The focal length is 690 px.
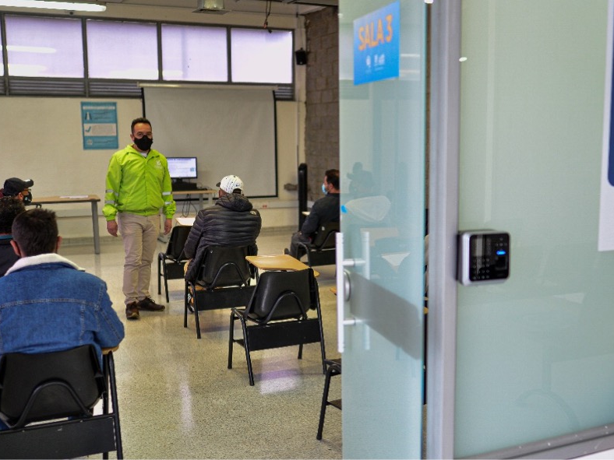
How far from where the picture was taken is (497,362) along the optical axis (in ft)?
6.28

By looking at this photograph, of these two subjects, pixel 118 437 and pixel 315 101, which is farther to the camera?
pixel 315 101

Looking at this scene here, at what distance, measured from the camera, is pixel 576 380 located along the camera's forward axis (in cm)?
204

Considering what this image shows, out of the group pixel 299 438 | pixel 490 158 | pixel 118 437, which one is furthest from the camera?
pixel 299 438

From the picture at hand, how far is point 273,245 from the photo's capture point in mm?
9508

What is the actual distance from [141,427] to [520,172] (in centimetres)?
240

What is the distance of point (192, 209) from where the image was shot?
34.8 ft

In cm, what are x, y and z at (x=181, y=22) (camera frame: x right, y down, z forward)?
(-185, -307, 1028)

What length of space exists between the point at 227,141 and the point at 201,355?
253 inches

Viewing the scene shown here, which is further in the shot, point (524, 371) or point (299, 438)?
point (299, 438)

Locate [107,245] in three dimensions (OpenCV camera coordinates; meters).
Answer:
(-2.74, 0.21, 9.61)

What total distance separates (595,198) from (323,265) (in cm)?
497

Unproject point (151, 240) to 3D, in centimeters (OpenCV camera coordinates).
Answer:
(-127, 9, 571)

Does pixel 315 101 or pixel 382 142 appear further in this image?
pixel 315 101

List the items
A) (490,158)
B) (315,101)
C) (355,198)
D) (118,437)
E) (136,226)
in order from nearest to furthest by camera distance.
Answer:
(490,158)
(355,198)
(118,437)
(136,226)
(315,101)

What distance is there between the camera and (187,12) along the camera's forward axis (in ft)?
33.7

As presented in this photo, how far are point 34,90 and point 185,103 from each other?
2051mm

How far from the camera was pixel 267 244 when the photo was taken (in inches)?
378

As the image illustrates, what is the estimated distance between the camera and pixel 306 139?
436 inches

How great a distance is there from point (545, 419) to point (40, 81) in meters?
9.09

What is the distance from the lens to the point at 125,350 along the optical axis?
15.5ft

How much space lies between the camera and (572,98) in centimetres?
190

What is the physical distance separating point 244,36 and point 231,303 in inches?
263
